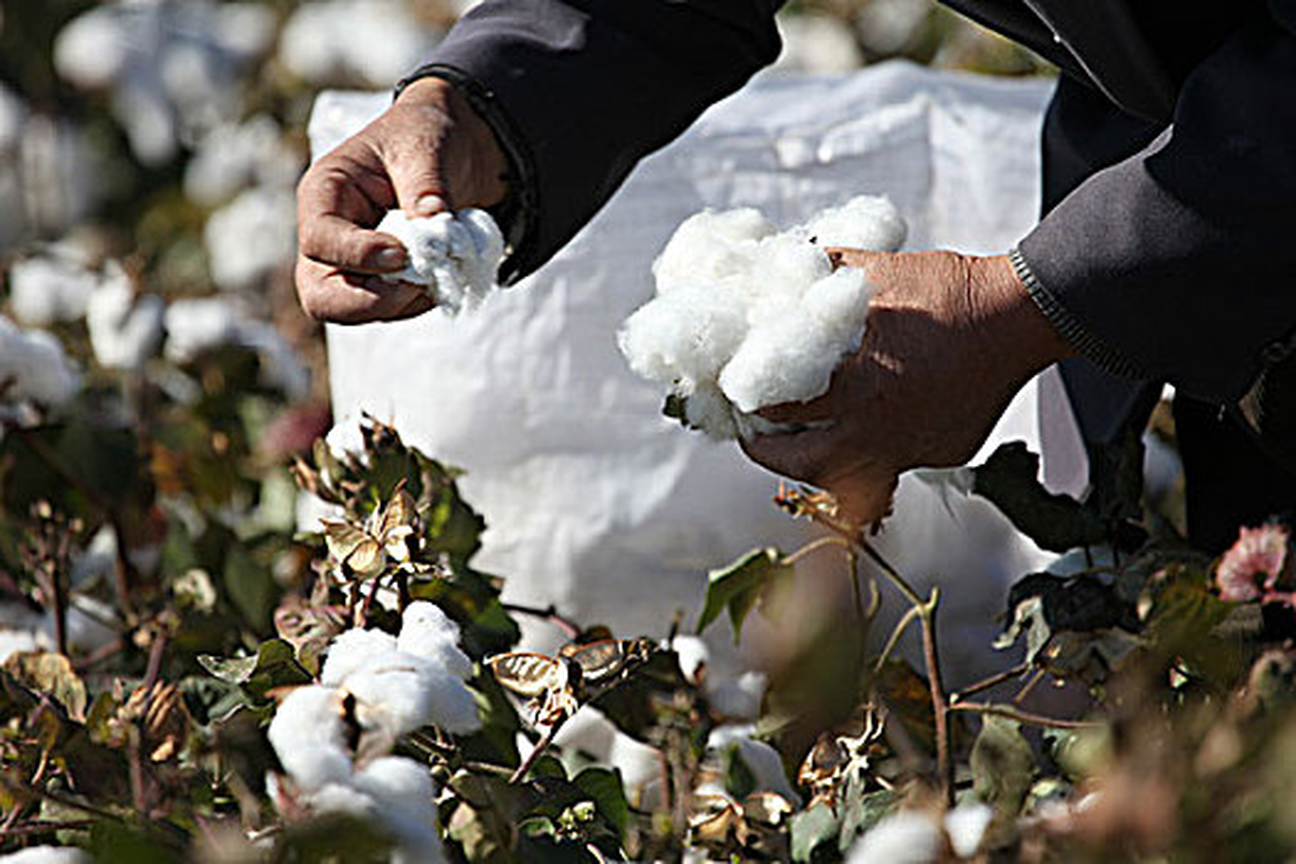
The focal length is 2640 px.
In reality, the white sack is 43 centimetres wide.
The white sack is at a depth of 141 centimetres.
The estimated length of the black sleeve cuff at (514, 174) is 10 centimetres.
